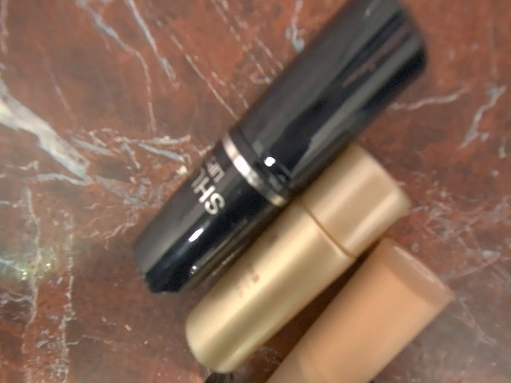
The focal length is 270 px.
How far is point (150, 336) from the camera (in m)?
0.10
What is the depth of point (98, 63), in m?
0.07
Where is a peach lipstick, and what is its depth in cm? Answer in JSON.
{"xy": [340, 350], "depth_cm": 7.0}
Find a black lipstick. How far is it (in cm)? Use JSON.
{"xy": [281, 141], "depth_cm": 5.5}
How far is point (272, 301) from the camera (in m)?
0.07
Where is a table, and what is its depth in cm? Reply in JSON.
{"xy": [34, 196], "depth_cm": 8.2}
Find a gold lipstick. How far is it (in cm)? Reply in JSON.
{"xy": [294, 259], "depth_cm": 6.3}
